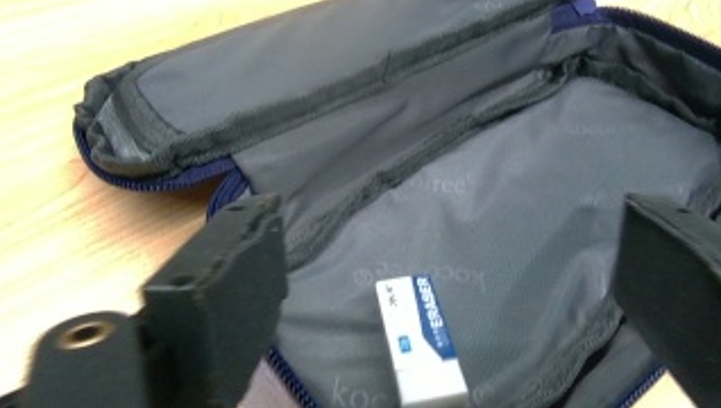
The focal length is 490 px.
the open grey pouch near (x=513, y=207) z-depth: 19 centimeters.
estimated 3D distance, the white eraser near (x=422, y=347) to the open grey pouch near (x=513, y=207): 8 centimeters.
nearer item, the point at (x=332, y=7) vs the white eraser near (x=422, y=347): The white eraser near (x=422, y=347).
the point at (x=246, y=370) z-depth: 8 centimeters.
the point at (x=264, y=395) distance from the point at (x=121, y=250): 7 centimeters.
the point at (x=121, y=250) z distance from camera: 18 centimeters.
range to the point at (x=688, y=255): 7 centimeters.
